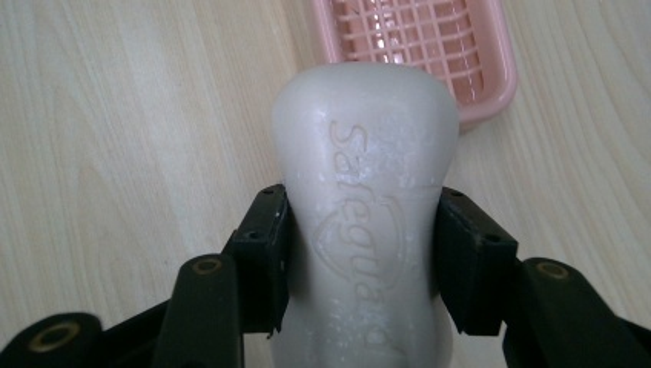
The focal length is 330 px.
Next, the distance between the pink soap dish at (418,46) and the white soap bar at (364,223).
[a] 0.231 metres
[b] 0.072 metres
[c] 0.129 metres
-> [c] 0.129 metres
how much further is the surface at (562,32) than the surface at (462,207) from the cam
[a] 0.223 metres
[b] 0.106 metres
[c] 0.051 metres
[d] 0.465 metres
-> [b] 0.106 metres
dist the surface at (611,180) to the surface at (449,204)?
[a] 0.289 metres
[b] 0.093 metres
[c] 0.053 metres
[d] 0.164 metres
-> [d] 0.164 metres
Depth of the surface at (611,180) from the viewer?
[a] 0.115 metres
[b] 0.071 metres
[c] 0.183 metres
[d] 0.045 metres
-> [c] 0.183 metres
Does the camera see the white soap bar at (364,223) at a greater distance than the pink soap dish at (418,46)?
[a] Yes
[b] No
-> [b] No
